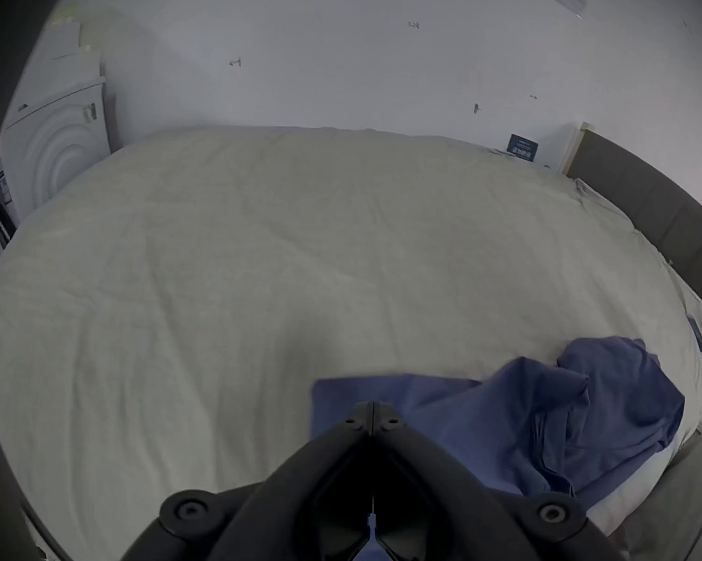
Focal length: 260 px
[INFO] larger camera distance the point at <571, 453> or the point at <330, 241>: point at <330, 241>
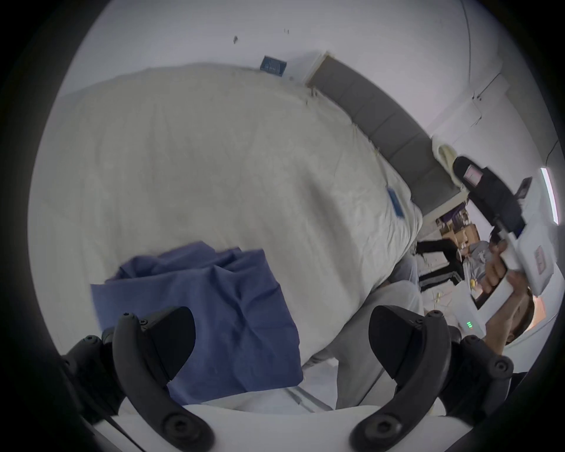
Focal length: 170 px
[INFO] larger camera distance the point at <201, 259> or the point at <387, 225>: point at <387, 225>
